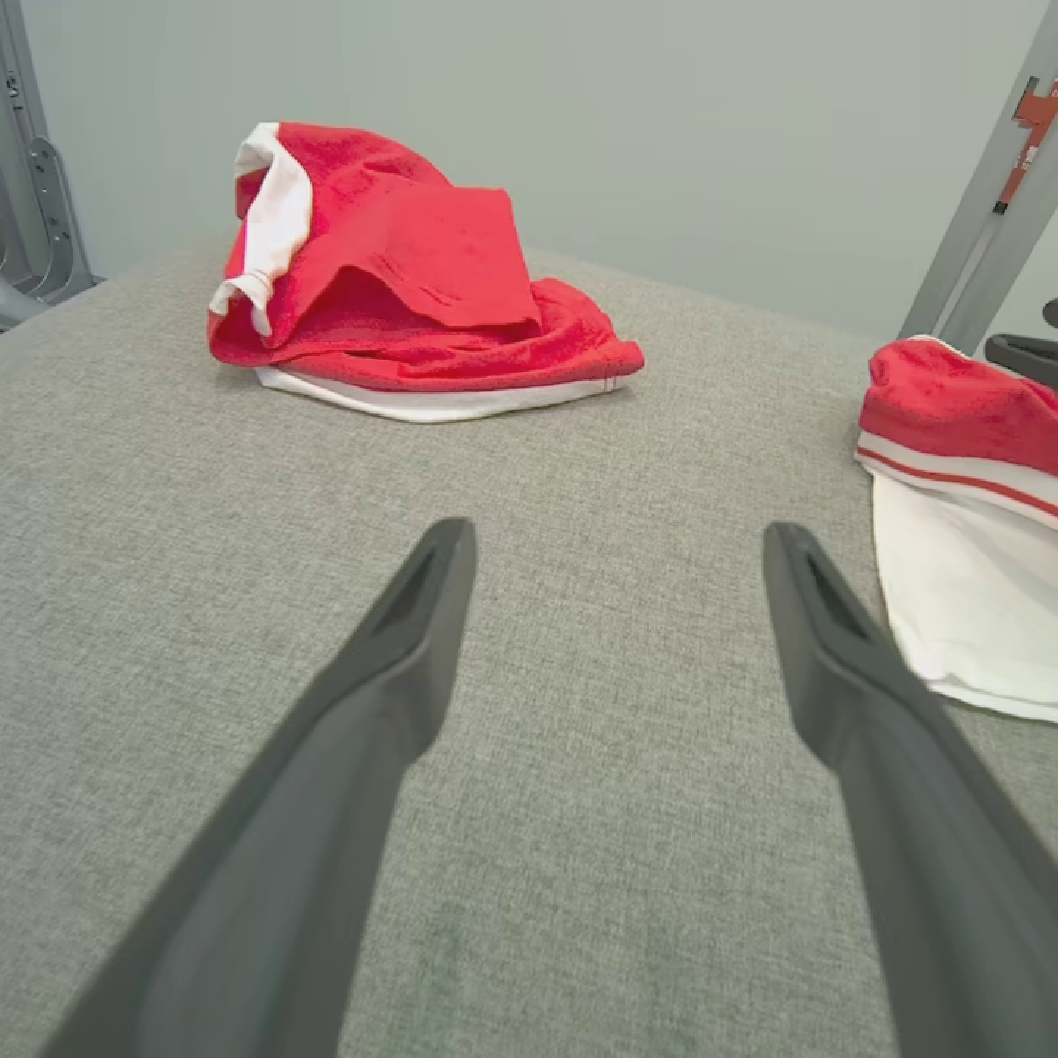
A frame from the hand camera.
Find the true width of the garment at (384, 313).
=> approximately 16 centimeters
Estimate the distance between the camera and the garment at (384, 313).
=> approximately 29 centimeters
